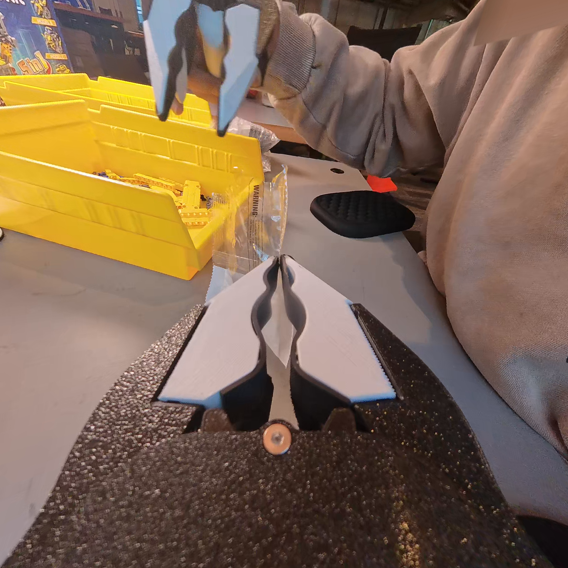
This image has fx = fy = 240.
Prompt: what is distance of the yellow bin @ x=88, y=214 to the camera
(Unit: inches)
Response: 9.0 inches

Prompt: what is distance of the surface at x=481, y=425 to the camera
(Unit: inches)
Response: 7.6 inches

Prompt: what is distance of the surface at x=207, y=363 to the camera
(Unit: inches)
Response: 2.9 inches

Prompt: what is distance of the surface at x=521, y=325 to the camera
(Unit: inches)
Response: 7.6 inches

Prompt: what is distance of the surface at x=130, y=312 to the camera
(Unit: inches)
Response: 8.9 inches

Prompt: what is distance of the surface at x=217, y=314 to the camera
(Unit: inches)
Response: 3.6 inches

